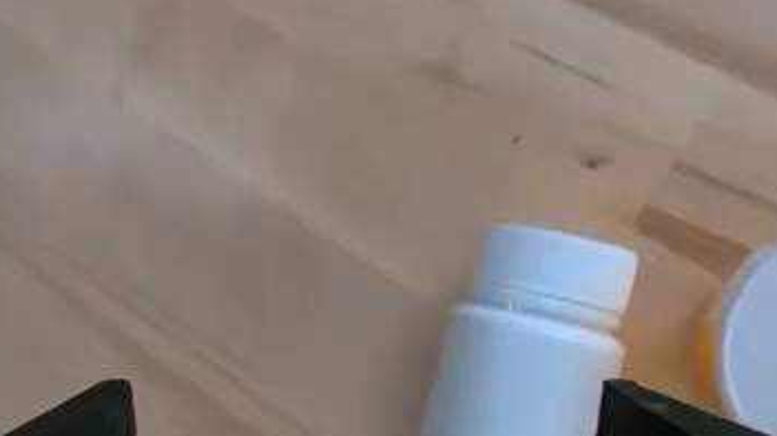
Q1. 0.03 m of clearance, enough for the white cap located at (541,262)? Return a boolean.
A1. True

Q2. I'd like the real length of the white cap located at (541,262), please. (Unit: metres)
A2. 0.032 m.

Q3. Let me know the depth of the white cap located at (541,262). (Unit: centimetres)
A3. 15.5 cm.

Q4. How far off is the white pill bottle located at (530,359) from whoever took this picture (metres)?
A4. 0.153 m.

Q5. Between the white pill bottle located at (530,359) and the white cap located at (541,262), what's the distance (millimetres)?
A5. 21 mm.

